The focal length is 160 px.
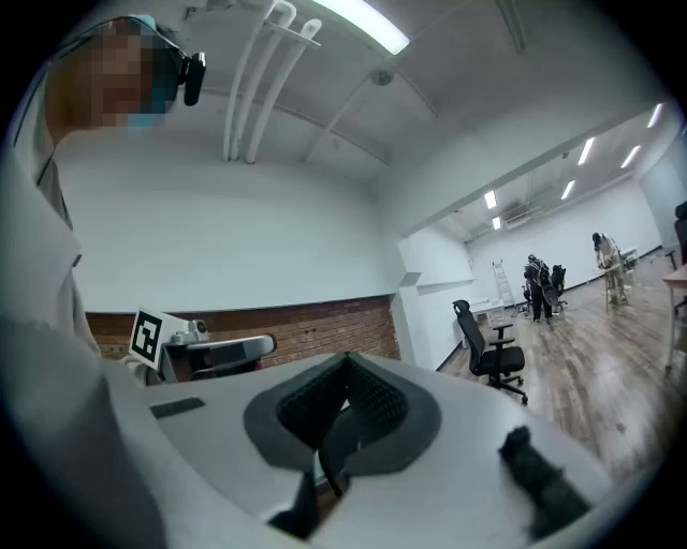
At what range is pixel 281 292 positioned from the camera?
1208mm

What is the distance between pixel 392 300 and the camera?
2.06 metres

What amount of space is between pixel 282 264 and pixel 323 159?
5.206ft

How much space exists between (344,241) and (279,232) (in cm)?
70.3

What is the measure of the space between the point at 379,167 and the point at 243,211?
204.3cm

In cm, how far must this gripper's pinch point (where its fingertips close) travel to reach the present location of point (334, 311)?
151.2

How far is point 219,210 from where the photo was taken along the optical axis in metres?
1.08

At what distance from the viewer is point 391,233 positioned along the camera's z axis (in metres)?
2.12

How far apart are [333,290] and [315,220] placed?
2.444 feet

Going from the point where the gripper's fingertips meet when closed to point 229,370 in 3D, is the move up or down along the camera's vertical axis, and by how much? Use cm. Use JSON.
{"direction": "down", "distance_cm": 6.5}

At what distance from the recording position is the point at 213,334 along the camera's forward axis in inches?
36.66

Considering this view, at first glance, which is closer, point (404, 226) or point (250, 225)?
point (250, 225)

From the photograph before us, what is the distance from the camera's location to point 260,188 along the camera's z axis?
4.434 feet

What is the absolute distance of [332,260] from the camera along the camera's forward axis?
1595 mm

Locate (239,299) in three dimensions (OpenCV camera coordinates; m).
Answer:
(-0.733, 0.175, 1.012)

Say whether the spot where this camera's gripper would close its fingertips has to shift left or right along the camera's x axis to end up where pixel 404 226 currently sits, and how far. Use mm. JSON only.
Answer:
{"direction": "right", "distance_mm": 790}

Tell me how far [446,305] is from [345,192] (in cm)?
311.3

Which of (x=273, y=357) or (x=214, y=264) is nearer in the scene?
(x=214, y=264)

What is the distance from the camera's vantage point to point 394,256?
6.631 feet

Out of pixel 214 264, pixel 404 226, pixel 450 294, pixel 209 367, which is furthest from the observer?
pixel 450 294

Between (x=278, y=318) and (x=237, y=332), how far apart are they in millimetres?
334

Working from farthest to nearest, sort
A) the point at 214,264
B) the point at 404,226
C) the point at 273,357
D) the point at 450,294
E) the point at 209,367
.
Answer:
the point at 450,294 → the point at 404,226 → the point at 273,357 → the point at 214,264 → the point at 209,367

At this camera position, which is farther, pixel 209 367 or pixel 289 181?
pixel 289 181

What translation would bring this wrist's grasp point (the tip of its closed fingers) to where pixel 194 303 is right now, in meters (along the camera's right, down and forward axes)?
(-0.973, 0.139, 0.722)

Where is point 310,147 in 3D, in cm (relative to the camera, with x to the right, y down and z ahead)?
(-41.9, -155.0, 166.1)

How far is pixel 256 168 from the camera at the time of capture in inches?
54.21

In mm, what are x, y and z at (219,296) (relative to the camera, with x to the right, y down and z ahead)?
(-851, 148, 937)
